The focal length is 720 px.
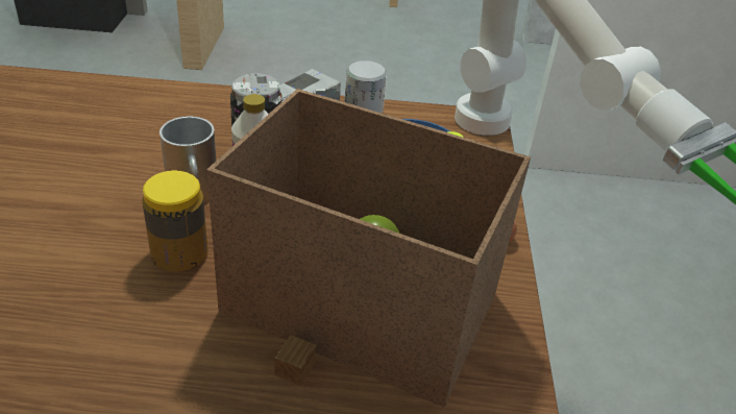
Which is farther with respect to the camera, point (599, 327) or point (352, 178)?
point (599, 327)

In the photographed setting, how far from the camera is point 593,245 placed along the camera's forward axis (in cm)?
226.9

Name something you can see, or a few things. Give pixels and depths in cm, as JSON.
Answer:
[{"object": "mug", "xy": [189, 153], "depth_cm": 99.1}, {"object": "jar", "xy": [175, 220], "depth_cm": 87.9}]

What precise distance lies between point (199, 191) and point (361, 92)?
36.0 centimetres

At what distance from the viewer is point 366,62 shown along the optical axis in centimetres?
117.6

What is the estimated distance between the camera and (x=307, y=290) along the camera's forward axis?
2.611ft

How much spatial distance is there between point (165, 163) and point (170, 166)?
0.52 inches

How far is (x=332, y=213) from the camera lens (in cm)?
71.3

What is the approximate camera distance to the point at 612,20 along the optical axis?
2.211m

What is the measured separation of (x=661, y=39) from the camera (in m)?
2.240

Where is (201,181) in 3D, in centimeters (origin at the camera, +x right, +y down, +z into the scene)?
(-24.2, -3.6, 102.9)

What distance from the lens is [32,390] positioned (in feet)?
2.562

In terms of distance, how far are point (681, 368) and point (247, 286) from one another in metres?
1.472

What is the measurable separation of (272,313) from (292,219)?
158 mm

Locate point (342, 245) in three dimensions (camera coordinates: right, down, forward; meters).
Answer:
(-0.026, 0.039, 0.732)

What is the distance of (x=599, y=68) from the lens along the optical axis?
1.022 metres

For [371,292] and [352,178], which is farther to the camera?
[352,178]

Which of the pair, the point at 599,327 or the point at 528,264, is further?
the point at 599,327
